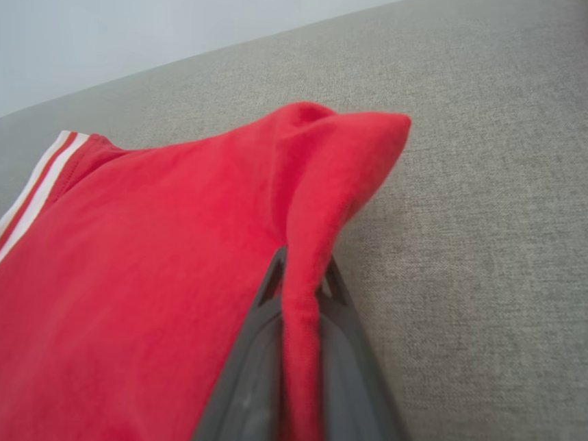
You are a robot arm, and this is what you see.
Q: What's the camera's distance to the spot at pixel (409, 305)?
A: Approximately 4.2in.
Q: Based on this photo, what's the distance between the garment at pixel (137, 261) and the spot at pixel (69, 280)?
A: Roughly 1.4in.
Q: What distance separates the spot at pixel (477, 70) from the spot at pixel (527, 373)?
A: 5.6in
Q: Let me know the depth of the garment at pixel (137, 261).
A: Somewhere near 5.9in.
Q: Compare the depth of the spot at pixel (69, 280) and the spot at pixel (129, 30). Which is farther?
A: The spot at pixel (129, 30) is further.
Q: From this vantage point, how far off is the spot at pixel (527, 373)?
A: I'd say 3.5in.
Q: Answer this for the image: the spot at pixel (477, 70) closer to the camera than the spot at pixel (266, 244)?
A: nope
